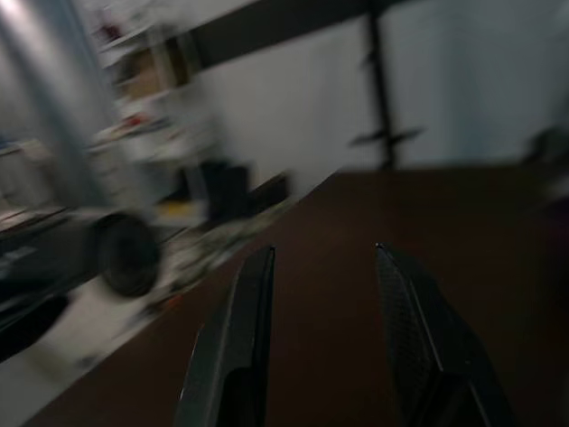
<question>The spot at (x=265, y=307) is how far from the camera?
[1] 13.6 centimetres
[2] 4.5 centimetres
[3] 7.8 centimetres
[4] 23.6 centimetres</question>
<answer>3</answer>
<question>Where along the depth axis is the spot at (x=220, y=347), counting from the camera?
[1] 7.0 centimetres
[2] 68.2 centimetres
[3] 31.9 centimetres
[4] 14.9 centimetres</question>
<answer>1</answer>
<question>How far do you reckon the spot at (x=191, y=390) is from the spot at (x=245, y=353) (centimeters)?</question>
<answer>1.1 centimetres</answer>
<question>How far away does the spot at (x=200, y=362) sit from the point where this was shot?
[1] 7.1 centimetres
[2] 14.2 centimetres</question>
<answer>1</answer>
<question>please estimate depth for the spot at (x=442, y=313)
[1] 3.9 centimetres
[2] 7.7 centimetres</question>
<answer>2</answer>
<question>How far back from the lens is the spot at (x=307, y=201)?
[1] 157.9 centimetres
[2] 72.2 centimetres</question>
<answer>2</answer>
<question>the depth at the spot at (x=245, y=353)?
[1] 6.8 centimetres
[2] 27.3 centimetres
[3] 13.6 centimetres</question>
<answer>1</answer>
<question>what depth is the spot at (x=191, y=390) at
[1] 3.2 centimetres
[2] 0.7 centimetres
[3] 1.5 centimetres
[4] 6.6 centimetres</question>
<answer>4</answer>
